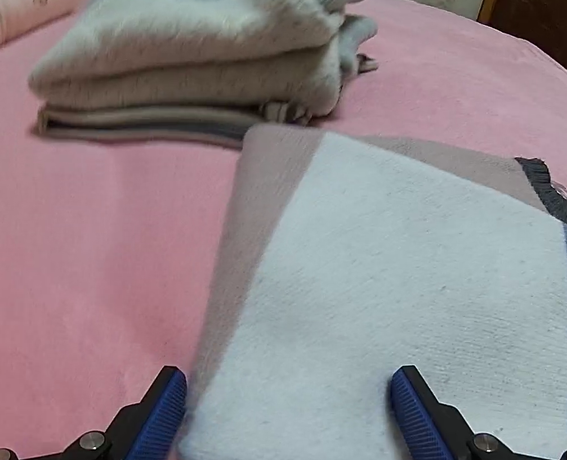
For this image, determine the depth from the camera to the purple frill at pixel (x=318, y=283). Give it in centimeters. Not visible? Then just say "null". null
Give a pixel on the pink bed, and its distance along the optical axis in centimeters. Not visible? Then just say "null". (x=4, y=268), 13.1 cm
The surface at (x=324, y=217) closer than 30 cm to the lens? Yes.
